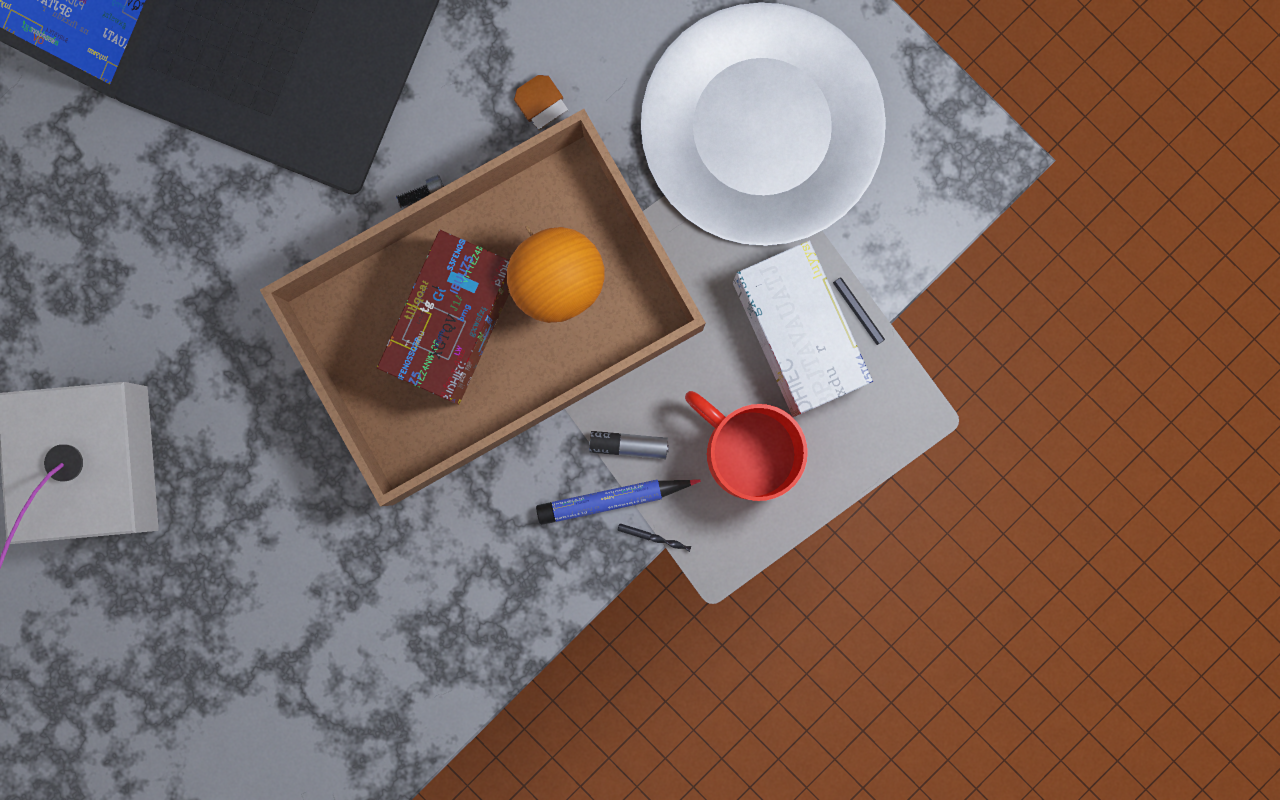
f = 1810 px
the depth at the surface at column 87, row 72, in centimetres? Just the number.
150
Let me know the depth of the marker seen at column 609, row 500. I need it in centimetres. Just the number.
151
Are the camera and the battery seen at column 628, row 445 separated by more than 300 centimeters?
no
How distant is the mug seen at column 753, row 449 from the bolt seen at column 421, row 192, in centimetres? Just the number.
35
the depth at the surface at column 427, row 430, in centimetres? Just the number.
153
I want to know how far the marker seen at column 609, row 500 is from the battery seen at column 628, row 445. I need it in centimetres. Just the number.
5
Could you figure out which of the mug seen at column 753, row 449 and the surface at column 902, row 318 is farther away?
surface at column 902, row 318
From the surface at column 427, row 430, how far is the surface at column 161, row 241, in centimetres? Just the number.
28
